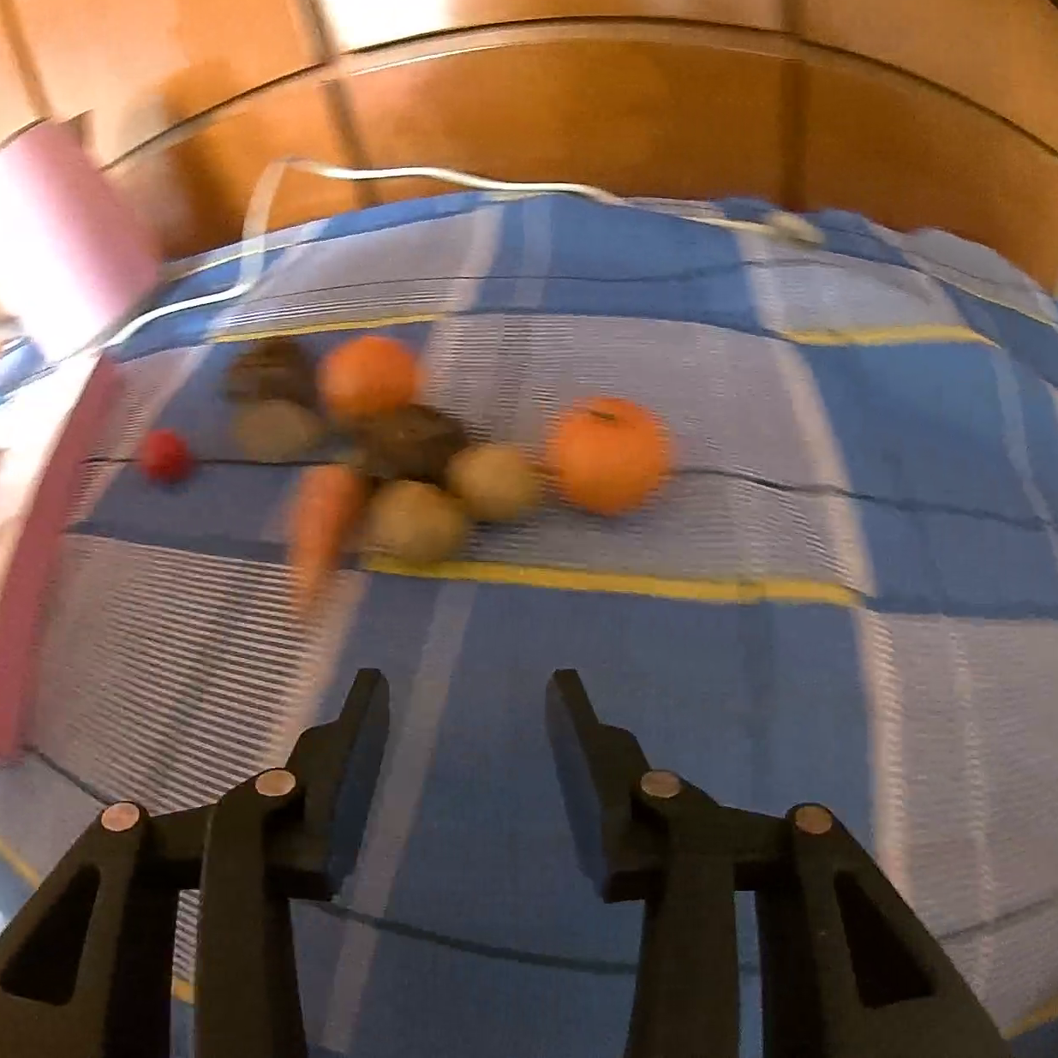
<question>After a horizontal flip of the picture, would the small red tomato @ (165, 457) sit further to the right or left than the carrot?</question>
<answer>Right</answer>
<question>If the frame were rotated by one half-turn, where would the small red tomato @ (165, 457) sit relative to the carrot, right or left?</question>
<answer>Right</answer>
